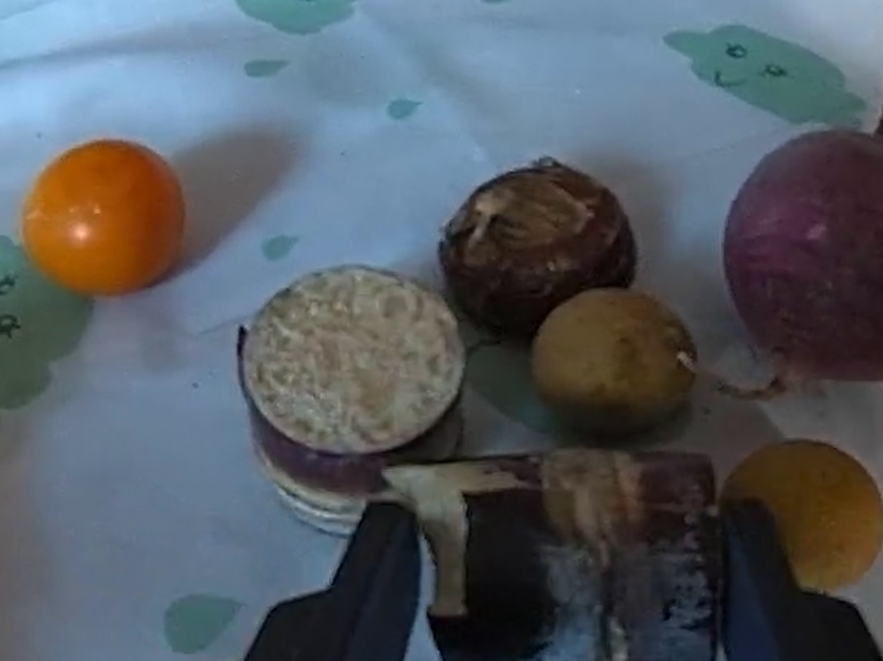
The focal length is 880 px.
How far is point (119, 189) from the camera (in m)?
0.17
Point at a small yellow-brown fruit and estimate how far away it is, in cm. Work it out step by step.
Pixel: (614, 364)
Edges: (530, 366), (694, 366)
Size in the image = 694 − 530 = 164 px
True size ≈ 2.9 cm
Distance from the camera = focal length × true size ÷ size in the image = 880 × 2.9 ÷ 164 = 15.6 cm
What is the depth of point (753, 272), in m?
0.15
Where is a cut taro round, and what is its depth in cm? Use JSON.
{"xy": [352, 358], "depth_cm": 13.1}
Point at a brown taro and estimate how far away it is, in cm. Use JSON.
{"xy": [535, 246], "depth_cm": 16.8}
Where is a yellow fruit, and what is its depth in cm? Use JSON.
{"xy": [809, 508], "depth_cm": 12.8}
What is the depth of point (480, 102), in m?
0.23
